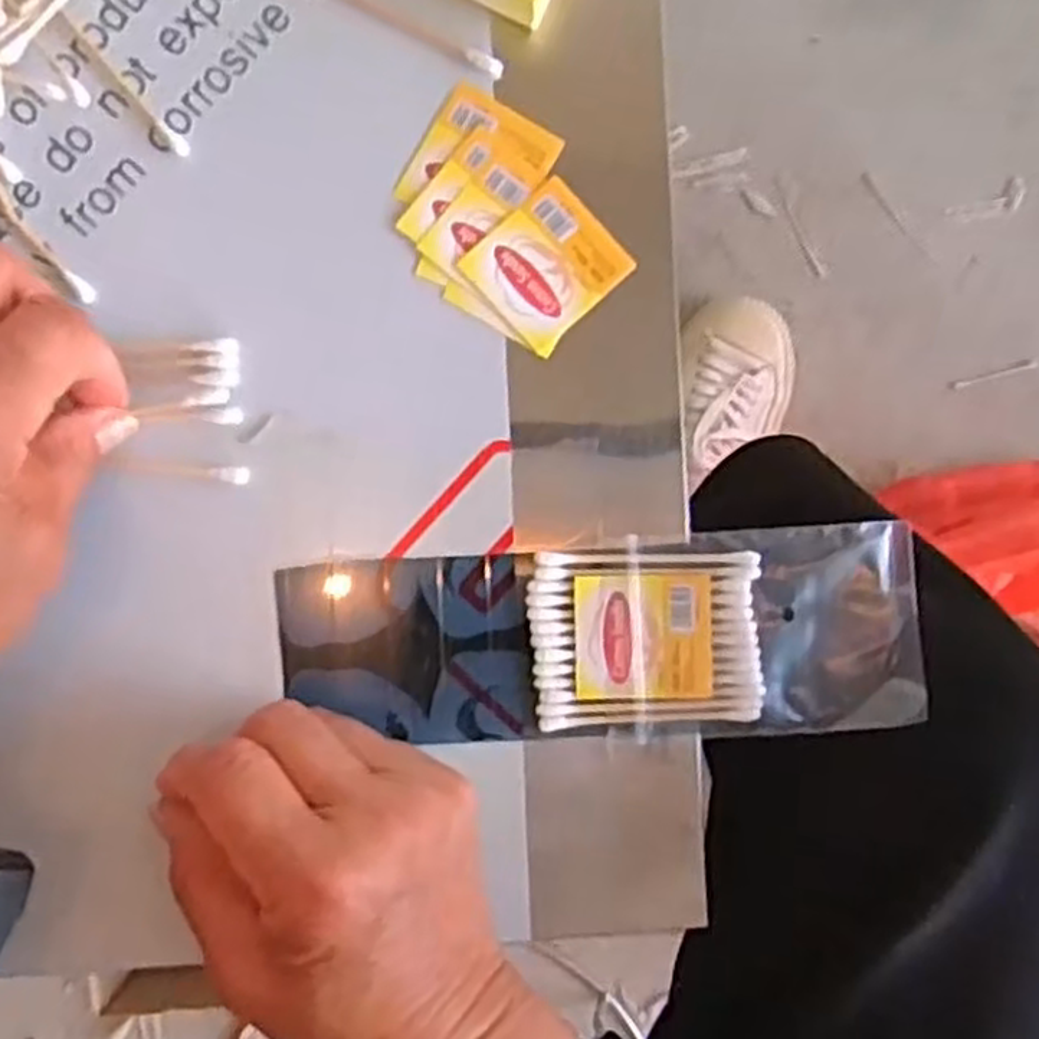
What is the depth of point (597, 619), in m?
0.321
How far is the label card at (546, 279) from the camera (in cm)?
32.9
